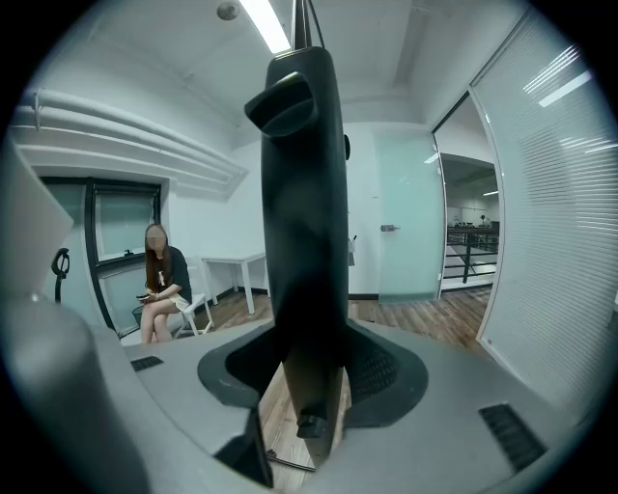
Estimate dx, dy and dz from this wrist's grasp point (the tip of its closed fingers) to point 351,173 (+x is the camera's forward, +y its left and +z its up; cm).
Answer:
(169.8, -57.3, 105.9)

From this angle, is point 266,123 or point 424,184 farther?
point 424,184

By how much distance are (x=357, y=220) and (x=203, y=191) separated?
234.5 cm

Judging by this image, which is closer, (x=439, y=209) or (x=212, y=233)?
(x=439, y=209)

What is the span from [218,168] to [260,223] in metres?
1.114

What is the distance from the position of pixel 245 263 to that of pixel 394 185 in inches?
84.70

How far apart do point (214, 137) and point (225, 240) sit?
1807mm

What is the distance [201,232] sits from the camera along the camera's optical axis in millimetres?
1891

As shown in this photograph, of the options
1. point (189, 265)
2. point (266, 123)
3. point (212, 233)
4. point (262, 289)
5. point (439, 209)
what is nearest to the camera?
point (266, 123)

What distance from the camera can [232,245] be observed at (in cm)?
243.4

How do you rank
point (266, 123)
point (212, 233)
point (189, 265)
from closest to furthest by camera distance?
point (266, 123) → point (189, 265) → point (212, 233)

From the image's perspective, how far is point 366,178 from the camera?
1760mm

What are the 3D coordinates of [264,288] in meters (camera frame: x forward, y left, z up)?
(2.404, 0.792, -0.717)

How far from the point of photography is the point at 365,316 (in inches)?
62.99

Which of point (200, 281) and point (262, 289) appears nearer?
point (200, 281)

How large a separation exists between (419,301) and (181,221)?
3490 mm

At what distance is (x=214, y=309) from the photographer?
1876 mm

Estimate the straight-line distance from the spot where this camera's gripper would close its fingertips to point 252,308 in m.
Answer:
2.014

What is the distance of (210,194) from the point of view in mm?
2018

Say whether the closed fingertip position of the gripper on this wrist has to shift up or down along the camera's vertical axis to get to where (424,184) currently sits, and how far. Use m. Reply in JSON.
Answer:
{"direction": "up", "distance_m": 0.882}

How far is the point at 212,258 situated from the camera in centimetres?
180.7

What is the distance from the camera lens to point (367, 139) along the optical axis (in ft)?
5.485

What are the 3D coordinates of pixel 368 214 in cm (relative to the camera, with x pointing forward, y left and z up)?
(182.5, -77.0, 43.5)

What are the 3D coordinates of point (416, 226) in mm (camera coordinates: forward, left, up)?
(1657, -1399, 280)

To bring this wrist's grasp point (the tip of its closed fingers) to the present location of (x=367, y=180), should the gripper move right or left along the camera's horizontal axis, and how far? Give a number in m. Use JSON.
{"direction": "right", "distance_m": 0.768}

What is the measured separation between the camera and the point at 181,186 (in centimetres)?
150.3

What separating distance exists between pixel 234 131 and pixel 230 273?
9.035ft
